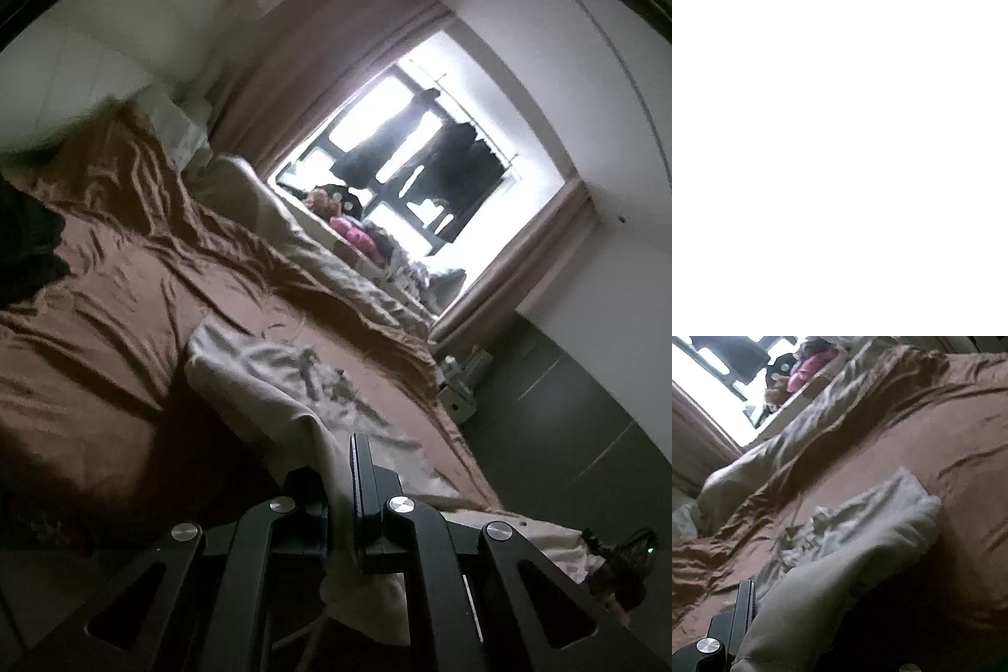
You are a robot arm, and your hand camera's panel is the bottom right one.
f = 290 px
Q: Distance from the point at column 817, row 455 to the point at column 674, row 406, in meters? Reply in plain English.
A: The direct distance between the point at column 674, row 406 and the point at column 817, row 455 works out to 1.225 meters.
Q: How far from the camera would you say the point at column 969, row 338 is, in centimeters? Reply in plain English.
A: In camera coordinates, the point at column 969, row 338 has a depth of 122.9 centimeters.
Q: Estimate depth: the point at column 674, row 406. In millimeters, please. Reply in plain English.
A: The camera is separated from the point at column 674, row 406 by 1654 millimeters.
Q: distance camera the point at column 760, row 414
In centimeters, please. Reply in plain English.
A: The z-distance from the camera to the point at column 760, row 414 is 226.7 centimeters.
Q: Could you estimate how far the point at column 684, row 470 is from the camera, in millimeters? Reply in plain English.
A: The point at column 684, row 470 is at a depth of 1906 millimeters.
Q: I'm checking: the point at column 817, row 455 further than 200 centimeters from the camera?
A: nope
